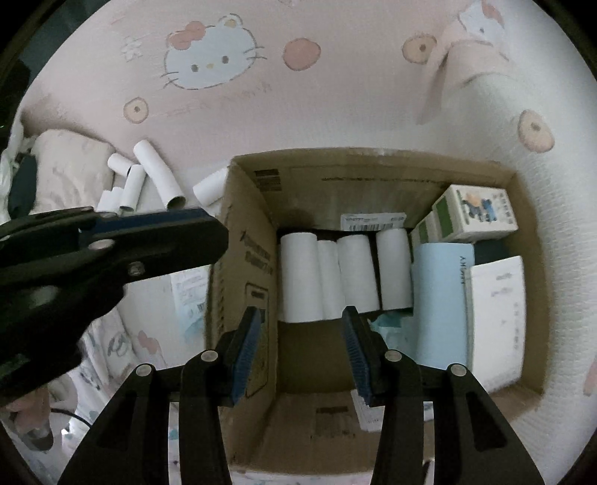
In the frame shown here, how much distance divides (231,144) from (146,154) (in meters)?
0.201

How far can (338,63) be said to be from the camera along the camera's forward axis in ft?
1.026

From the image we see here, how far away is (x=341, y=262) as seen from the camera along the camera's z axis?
0.982 feet

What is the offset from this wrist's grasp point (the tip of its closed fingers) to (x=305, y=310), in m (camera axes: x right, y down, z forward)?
(0.006, 0.032, 0.123)

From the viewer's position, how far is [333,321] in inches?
12.00

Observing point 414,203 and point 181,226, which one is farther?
point 414,203

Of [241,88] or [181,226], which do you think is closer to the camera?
[181,226]

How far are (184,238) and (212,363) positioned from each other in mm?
51

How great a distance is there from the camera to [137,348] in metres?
0.324

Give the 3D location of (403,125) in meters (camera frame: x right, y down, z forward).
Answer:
(0.193, -0.230, 0.351)

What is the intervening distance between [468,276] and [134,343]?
0.520m

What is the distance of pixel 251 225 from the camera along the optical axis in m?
0.210

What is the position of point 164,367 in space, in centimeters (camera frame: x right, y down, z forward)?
(-23.7, 20.7, 31.3)

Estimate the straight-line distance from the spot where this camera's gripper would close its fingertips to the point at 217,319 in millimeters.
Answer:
60

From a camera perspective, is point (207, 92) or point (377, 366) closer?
point (377, 366)

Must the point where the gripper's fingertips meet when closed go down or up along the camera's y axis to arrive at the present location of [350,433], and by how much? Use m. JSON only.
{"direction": "down", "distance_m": 0.127}

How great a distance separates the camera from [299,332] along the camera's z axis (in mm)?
304

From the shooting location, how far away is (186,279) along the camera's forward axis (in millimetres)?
312

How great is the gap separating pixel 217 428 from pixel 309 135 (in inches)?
17.33

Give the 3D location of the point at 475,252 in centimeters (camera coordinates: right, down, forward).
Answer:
(17.4, 0.2, 17.9)

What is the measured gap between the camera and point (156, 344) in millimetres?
324

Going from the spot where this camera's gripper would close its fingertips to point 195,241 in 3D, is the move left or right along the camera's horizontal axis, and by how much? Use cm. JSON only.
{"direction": "left", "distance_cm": 4.3}

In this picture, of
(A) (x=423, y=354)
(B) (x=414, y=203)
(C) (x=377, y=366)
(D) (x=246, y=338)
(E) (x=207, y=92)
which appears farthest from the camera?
(E) (x=207, y=92)

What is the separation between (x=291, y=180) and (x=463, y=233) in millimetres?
169

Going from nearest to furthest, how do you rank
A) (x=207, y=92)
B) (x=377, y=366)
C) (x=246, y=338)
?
(x=377, y=366) < (x=246, y=338) < (x=207, y=92)

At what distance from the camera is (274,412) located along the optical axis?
20.2 centimetres

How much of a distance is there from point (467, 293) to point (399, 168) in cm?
13.2
